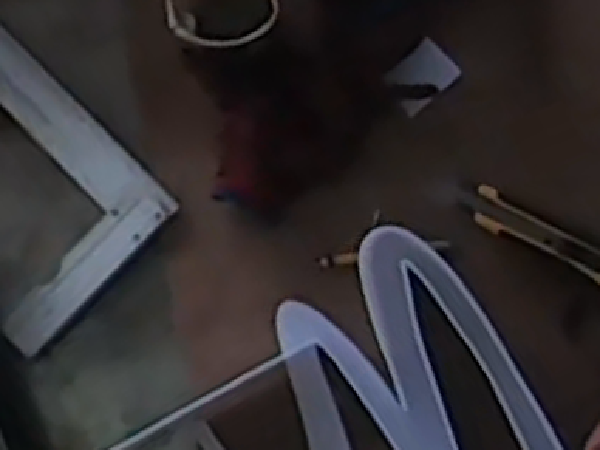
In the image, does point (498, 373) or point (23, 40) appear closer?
point (498, 373)

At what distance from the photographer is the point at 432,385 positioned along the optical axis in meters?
0.793

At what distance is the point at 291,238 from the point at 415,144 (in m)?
0.109

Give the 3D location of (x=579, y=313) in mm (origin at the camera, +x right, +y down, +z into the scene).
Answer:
(194, 62, 815)

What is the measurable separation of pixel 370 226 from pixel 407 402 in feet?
0.405

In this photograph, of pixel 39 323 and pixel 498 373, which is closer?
pixel 498 373

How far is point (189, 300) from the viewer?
2.787 feet

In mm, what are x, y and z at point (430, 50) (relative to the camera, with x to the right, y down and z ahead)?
(94, -126, 851)

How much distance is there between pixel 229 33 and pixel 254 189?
0.357ft

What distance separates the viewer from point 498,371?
0.785 m

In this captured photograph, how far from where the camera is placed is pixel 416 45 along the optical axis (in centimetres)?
85.3

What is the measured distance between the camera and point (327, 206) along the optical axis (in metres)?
0.828

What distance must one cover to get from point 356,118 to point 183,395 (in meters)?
0.225

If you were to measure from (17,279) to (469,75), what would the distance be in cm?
35.1

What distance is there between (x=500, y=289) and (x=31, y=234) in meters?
0.337

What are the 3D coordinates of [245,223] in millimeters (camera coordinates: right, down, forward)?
(-37, -1, 841)

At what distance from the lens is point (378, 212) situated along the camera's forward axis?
825 millimetres

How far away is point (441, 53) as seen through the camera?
0.851m

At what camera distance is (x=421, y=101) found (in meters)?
0.844

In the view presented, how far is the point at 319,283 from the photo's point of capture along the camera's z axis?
828 mm
